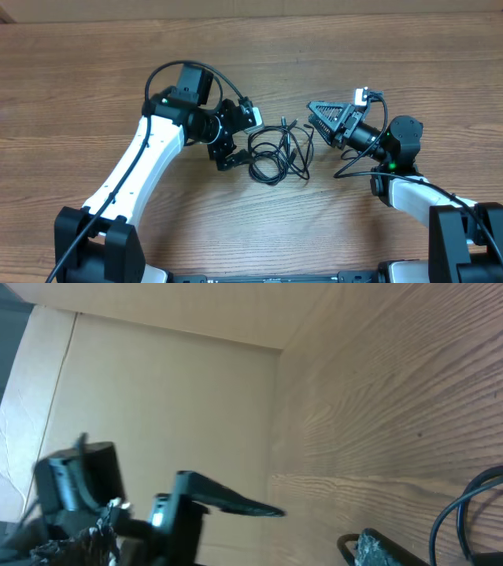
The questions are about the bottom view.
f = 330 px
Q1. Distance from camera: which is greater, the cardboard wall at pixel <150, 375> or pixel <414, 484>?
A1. The cardboard wall at pixel <150, 375>.

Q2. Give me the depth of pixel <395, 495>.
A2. 35.0 cm.

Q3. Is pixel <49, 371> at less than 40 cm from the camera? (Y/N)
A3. N.

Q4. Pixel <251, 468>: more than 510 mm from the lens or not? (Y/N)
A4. Y.

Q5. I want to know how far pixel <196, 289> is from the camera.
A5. 72.7 cm.

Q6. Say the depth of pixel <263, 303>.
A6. 75.1 cm.

